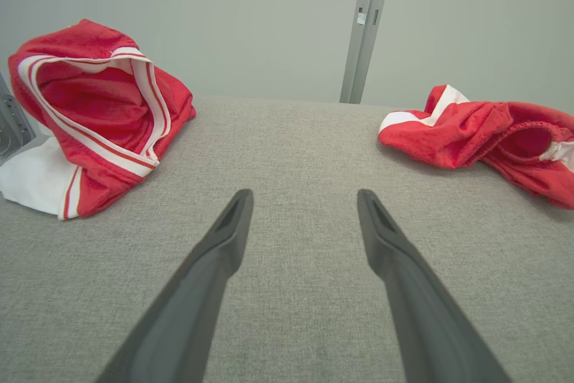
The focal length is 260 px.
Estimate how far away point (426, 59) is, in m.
0.747
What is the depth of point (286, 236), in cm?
21.4
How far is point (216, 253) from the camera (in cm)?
7.6
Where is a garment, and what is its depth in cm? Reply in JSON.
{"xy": [111, 105], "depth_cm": 25.7}
